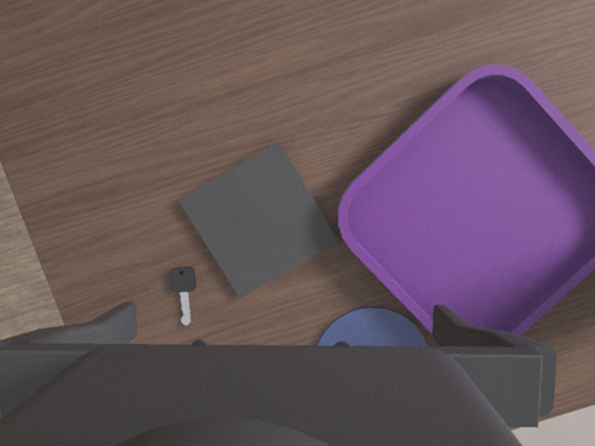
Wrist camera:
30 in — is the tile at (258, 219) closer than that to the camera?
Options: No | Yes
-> Yes
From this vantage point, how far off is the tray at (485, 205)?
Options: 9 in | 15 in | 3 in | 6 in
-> 15 in
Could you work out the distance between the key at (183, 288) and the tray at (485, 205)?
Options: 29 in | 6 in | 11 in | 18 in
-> 11 in
